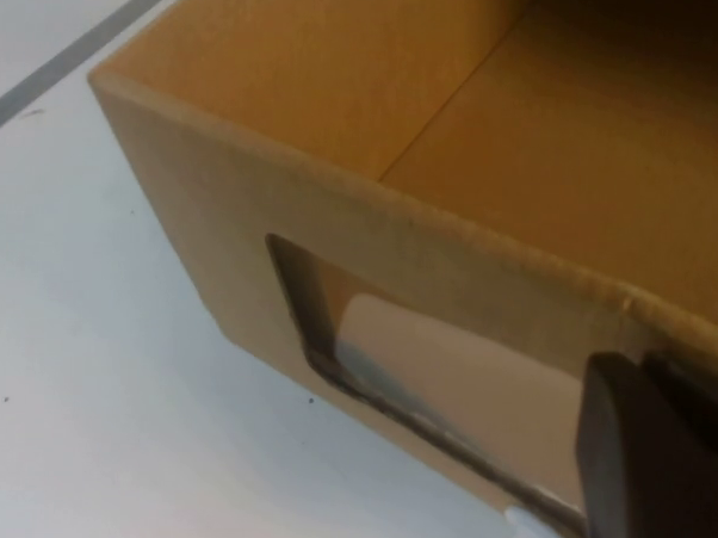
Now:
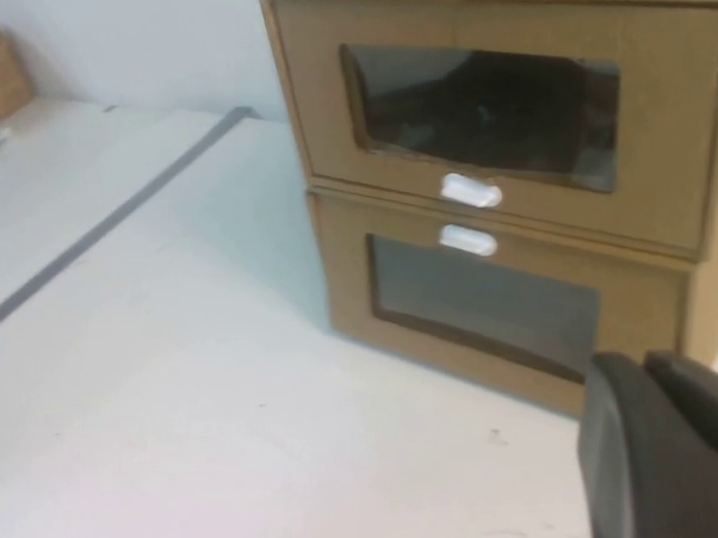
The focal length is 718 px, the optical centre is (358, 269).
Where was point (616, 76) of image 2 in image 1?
out of view
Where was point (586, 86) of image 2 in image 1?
out of view
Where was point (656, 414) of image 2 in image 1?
on the gripper
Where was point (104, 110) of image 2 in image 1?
out of view
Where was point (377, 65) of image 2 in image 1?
out of view
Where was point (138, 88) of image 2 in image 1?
out of view
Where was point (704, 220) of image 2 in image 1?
out of view
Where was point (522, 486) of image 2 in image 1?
out of view
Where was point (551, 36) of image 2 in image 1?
out of view
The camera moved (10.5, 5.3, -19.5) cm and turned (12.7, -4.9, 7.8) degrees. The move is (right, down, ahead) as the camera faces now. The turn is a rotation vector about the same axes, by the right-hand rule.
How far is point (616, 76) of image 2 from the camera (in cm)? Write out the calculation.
Same point in image 1: out of view, so can't triangulate
Depth ≈ 35.3 cm
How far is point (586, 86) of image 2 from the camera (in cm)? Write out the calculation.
Same point in image 1: out of view, so can't triangulate
Depth ≈ 36.6 cm
